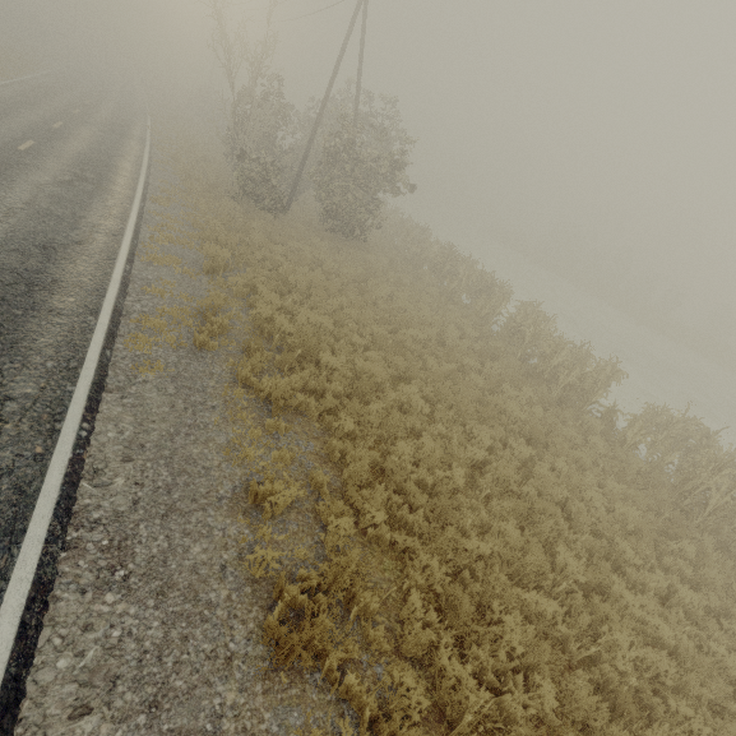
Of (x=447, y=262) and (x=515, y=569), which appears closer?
(x=515, y=569)

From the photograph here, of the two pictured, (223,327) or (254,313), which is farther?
(254,313)

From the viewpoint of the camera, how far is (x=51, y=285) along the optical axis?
8.16 m

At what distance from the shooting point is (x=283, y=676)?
418 cm

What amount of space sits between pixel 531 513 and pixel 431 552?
272 cm

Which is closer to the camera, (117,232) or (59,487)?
(59,487)

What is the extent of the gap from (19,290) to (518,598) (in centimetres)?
1017

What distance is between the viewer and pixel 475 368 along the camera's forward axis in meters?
13.3

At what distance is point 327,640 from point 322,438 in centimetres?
377

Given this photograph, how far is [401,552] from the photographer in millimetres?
6297

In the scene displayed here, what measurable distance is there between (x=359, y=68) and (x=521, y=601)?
22.9 metres

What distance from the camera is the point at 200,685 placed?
155 inches

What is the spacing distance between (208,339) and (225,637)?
5.66 metres

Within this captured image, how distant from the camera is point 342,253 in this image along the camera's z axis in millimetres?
18636

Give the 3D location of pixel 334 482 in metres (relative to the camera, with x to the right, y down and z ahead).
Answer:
(-0.55, 1.92, 6.89)

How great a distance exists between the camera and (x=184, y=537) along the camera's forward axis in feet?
16.6

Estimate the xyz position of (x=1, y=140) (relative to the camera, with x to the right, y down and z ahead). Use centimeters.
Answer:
(-1266, -787, 1422)

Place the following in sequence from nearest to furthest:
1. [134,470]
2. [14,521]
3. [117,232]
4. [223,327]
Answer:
[14,521], [134,470], [223,327], [117,232]

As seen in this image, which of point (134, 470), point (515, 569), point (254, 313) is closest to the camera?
point (134, 470)
